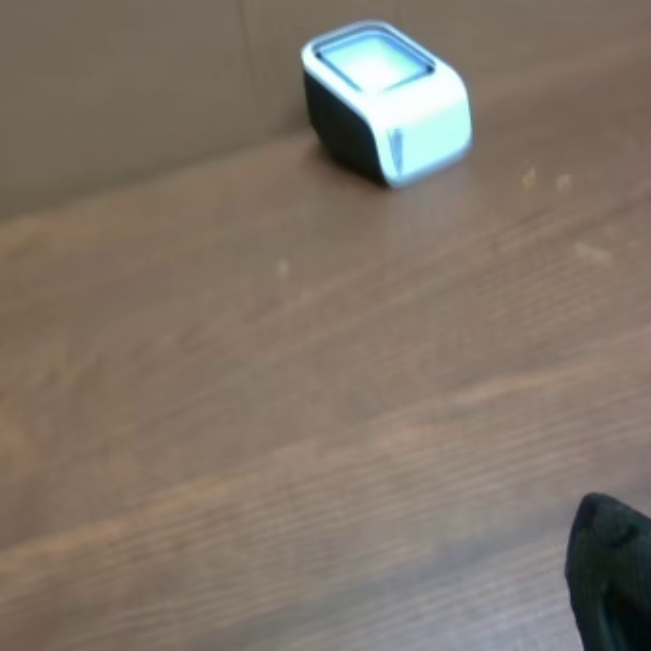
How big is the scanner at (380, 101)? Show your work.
True size: about 11.7 cm
Opposite edges: (316, 130), (453, 69)
Size in pixels = sqrt((453 - 316)^2 + (130 - 69)^2) = 150 px
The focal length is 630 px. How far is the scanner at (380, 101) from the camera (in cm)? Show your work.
Depth = focal length * true size / size in pixels = 630 * 11.7 / 150 = 49.1 cm
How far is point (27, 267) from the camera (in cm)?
50.6
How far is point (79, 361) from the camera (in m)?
0.388
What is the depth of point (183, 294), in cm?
42.4
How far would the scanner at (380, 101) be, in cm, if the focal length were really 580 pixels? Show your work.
Depth = focal length * true size / size in pixels = 580 * 11.7 / 150 = 45.2 cm
